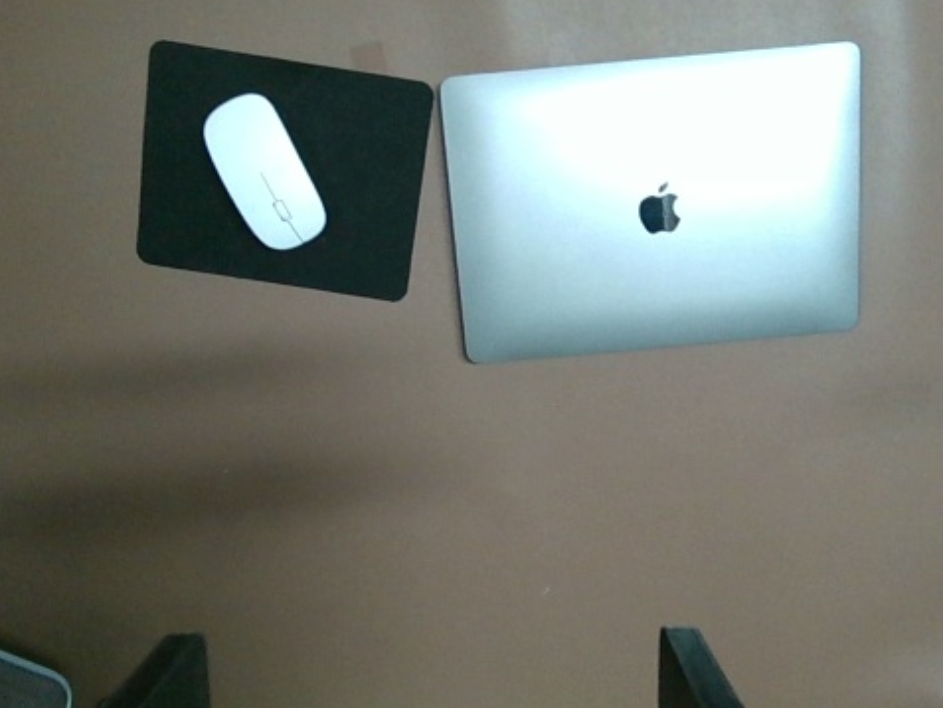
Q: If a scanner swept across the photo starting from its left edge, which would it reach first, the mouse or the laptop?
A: the mouse
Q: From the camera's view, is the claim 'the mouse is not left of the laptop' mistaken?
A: yes
